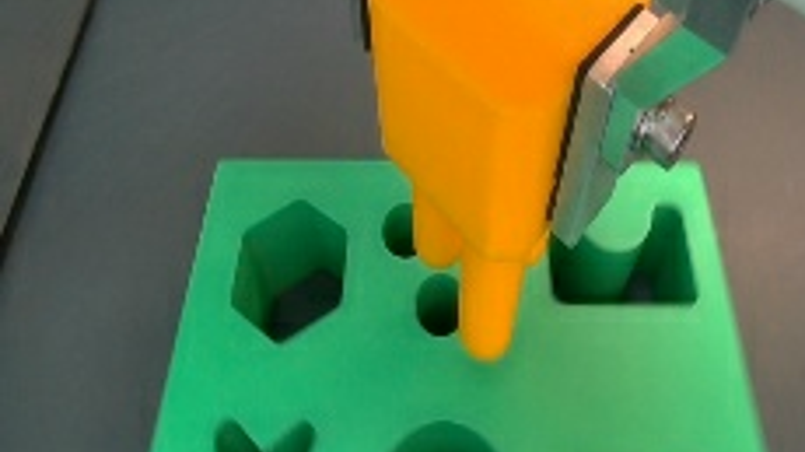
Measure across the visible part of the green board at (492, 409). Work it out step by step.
True size ≈ 22.6 cm
Opposite edges: (162, 409), (750, 409)
Size in pixels = 750 − 162 = 588 px
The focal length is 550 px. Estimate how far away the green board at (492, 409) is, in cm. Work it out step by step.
Depth = focal length × true size ÷ size in pixels = 550 × 22.6 ÷ 588 = 21.1 cm
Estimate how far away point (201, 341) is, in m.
0.224
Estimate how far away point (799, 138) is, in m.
0.320
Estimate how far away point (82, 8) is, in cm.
37.7
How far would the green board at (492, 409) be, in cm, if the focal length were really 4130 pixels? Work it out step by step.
Depth = focal length × true size ÷ size in pixels = 4130 × 22.6 ÷ 588 = 158.7 cm
